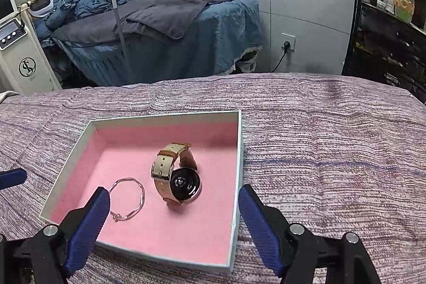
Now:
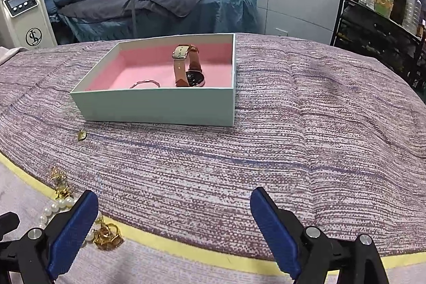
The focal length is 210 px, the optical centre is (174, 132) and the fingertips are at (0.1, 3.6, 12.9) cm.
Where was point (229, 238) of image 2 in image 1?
out of view
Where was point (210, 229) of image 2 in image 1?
out of view
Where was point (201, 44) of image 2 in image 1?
[195, 124]
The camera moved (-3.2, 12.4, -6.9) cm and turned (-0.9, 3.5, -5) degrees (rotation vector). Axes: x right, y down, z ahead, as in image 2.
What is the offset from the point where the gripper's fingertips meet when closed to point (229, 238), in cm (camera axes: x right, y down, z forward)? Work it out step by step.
Match in image 1: out of view, so can't triangulate
Estimated depth ≈ 13.3 cm
Right of the camera ≈ 3.9 cm
Down from the camera ≈ 7.6 cm
Offset = (right, down, depth) - fingertips = (3.9, 7.6, 13.3) - (0.1, 3.6, 12.9) = (3.8, 4.0, 0.4) cm
Between the fingers? no
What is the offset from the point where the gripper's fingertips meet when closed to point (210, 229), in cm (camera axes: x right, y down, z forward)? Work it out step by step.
Match in image 1: out of view, so can't triangulate
Estimated depth ≈ 14.1 cm
Right of the camera ≈ 2.6 cm
Down from the camera ≈ 7.1 cm
Offset = (right, down, depth) - fingertips = (2.6, 7.1, 14.1) - (0.1, 3.6, 12.9) = (2.5, 3.5, 1.2) cm
Between the fingers? no
